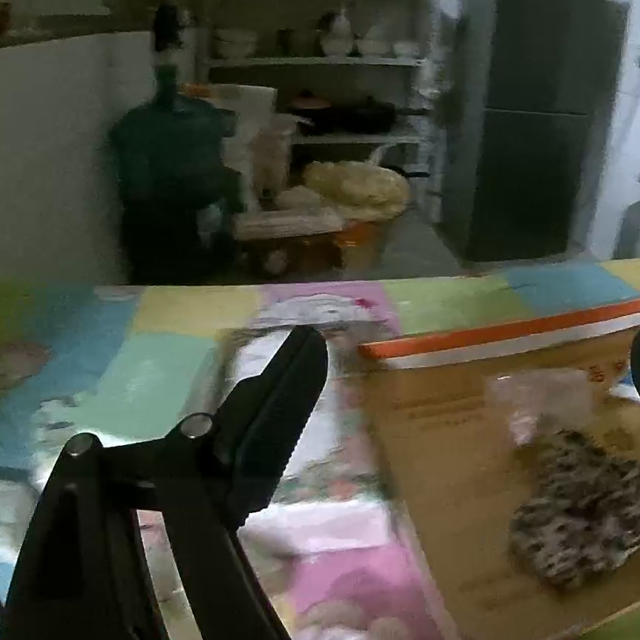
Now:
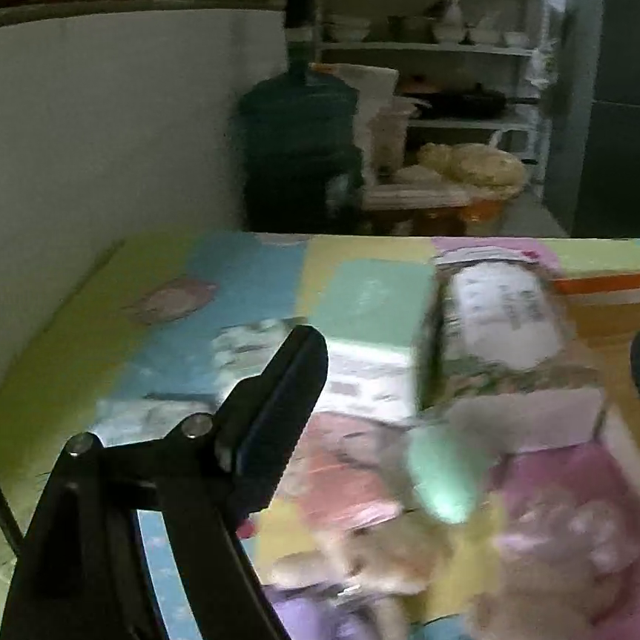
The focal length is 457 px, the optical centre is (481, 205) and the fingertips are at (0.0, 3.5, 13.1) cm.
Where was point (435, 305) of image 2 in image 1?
[217, 386]
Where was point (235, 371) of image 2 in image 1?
[49, 449]
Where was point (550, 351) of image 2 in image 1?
[319, 453]
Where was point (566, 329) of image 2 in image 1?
[349, 421]
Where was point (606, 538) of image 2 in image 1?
out of view
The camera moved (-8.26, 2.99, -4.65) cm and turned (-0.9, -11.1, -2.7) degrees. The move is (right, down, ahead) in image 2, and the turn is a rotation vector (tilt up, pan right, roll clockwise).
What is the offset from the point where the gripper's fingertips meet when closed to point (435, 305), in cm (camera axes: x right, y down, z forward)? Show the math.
In image 1: (217, 386)
Lens distortion: too large to triangulate
Depth ≈ 27.9 cm
Right of the camera = (x - centre x) · depth / focal length = (435 - 481) · 27.9 / 457 = -2.8 cm
Down from the camera = (y - centre y) · depth / focal length = (305 - 205) · 27.9 / 457 = 6.1 cm
From the fingertips = (right, down, depth) - fingertips = (-2.8, 6.1, 27.9) - (0.0, 3.5, 13.1) = (-2.8, 2.6, 14.8) cm
Is that point where the fingertips would close? no
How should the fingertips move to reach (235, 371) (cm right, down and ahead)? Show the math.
In image 1: (49, 449)
Lens distortion: too large to triangulate
Depth ≈ 24.3 cm
Right of the camera ≈ -15.5 cm
Down from the camera ≈ 10.4 cm
From the fingertips = (right, down, depth) - fingertips = (-15.5, 10.4, 24.3) - (0.0, 3.5, 13.1) = (-15.5, 6.9, 11.2) cm
Is that point where the fingertips would close? no
